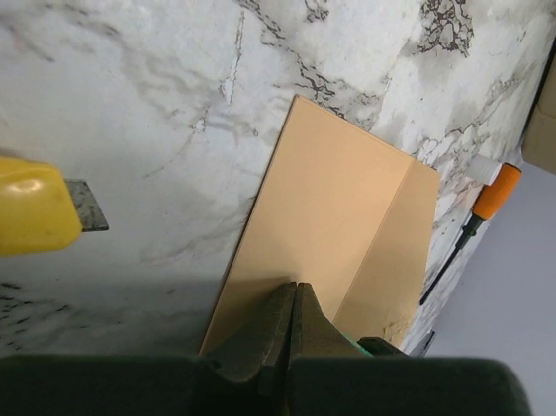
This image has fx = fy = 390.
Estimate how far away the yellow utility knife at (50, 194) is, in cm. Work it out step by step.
True size ~ 1.3 cm
Edge pixels: (50, 164), (50, 250)
Apparent size = 250 - 164 = 86 px
Depth = focal length * true size / apparent size = 390 * 1.3 / 86 = 5.9 cm
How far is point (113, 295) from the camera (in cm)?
8.4
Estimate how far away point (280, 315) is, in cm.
10.7
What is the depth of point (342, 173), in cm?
14.1
